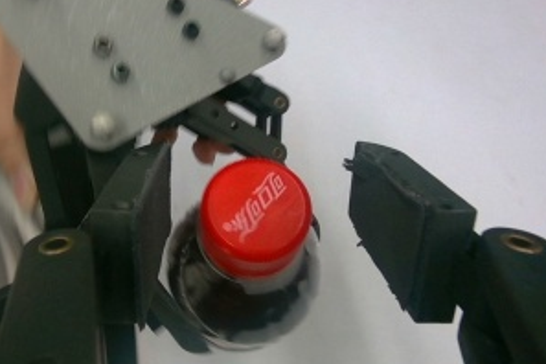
- How wide is the red cap, for grasping purposes? In centimetres, please.
= 3.0
- please estimate depth for the red cap
In centimetres, please.
= 11.0
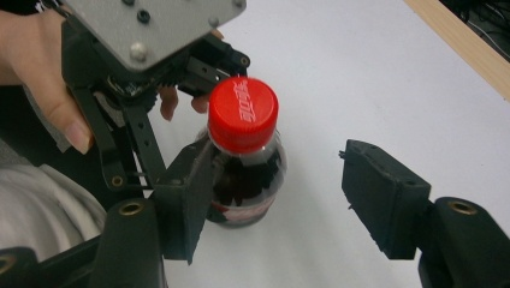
- please estimate depth for the red cap
In centimetres, please.
= 11.5
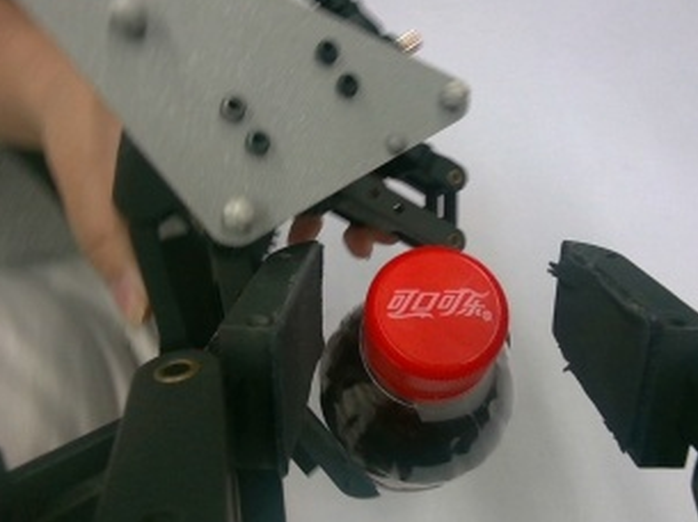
- please estimate depth for the red cap
In centimetres, please.
= 10.6
